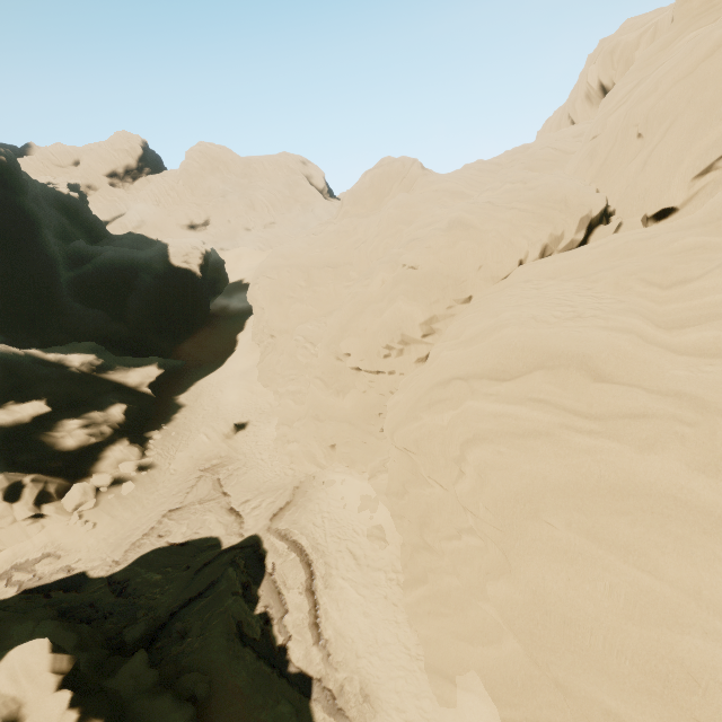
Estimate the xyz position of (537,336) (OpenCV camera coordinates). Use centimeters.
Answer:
(451, -62, 923)

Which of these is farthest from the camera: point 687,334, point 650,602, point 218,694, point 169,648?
point 169,648

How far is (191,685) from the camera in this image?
483 inches

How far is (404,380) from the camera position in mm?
14883

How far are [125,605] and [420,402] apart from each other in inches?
634

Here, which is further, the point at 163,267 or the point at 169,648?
the point at 163,267

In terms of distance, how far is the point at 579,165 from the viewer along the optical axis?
1834cm

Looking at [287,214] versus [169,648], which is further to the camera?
[287,214]

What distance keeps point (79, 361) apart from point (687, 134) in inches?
1573

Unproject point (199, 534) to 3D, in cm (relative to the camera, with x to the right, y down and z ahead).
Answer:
(-841, 899, 1875)

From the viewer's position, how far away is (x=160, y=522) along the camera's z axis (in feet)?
65.8

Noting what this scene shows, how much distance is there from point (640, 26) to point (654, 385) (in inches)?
1172

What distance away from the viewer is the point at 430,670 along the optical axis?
11.3 m

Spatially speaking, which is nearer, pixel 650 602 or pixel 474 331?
pixel 650 602

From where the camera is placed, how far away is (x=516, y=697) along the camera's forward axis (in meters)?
9.16

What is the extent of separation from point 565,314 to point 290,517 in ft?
51.8

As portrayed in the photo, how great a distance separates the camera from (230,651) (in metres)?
13.4

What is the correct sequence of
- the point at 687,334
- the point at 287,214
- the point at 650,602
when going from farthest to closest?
1. the point at 287,214
2. the point at 687,334
3. the point at 650,602

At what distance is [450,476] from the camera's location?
10375 mm

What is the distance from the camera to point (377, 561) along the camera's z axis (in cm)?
1544

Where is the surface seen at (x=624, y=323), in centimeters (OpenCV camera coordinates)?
(632, -91, 866)

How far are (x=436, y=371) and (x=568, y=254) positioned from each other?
20.7ft

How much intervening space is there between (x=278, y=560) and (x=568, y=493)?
1365 centimetres
